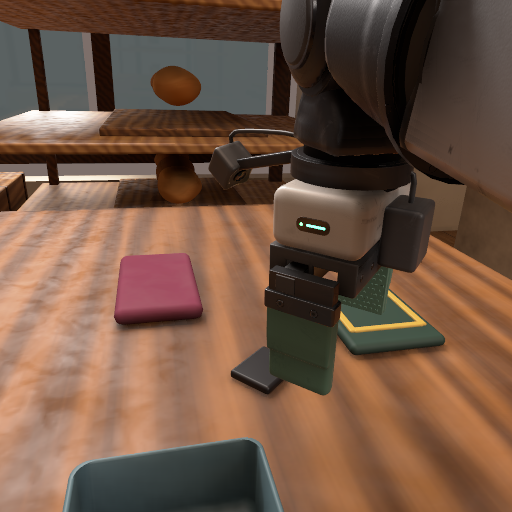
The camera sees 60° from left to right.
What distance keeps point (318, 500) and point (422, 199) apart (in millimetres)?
190

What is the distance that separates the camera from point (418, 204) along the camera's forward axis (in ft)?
0.805

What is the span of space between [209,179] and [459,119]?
2.461 m

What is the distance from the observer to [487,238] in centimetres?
149.7

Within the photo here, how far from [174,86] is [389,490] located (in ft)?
4.942

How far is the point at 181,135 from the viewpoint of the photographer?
1.583 m

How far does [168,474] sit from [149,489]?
1.4 centimetres

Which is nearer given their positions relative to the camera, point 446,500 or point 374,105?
point 374,105

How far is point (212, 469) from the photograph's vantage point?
0.250 m

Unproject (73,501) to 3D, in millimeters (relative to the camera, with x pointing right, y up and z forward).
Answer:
(-88, -119, 215)

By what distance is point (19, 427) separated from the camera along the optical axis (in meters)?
0.317

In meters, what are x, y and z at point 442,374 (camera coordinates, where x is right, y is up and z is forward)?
(0.165, -0.105, 0.393)

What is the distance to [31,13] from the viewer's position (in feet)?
5.366

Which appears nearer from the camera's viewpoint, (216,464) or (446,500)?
(216,464)

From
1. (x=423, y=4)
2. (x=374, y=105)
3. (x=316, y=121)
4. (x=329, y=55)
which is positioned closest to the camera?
(x=423, y=4)

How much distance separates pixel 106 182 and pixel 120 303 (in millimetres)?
2351

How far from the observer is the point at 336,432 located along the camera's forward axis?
323 millimetres

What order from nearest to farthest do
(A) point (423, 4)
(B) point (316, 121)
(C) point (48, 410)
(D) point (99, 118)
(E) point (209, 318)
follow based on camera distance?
(A) point (423, 4) → (B) point (316, 121) → (C) point (48, 410) → (E) point (209, 318) → (D) point (99, 118)

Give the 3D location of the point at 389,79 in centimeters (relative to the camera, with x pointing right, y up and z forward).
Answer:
(4.3, 5.7, 14.4)

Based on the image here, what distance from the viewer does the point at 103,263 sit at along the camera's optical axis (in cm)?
59.5

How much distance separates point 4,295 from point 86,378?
20.1cm

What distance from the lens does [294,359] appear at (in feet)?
0.840
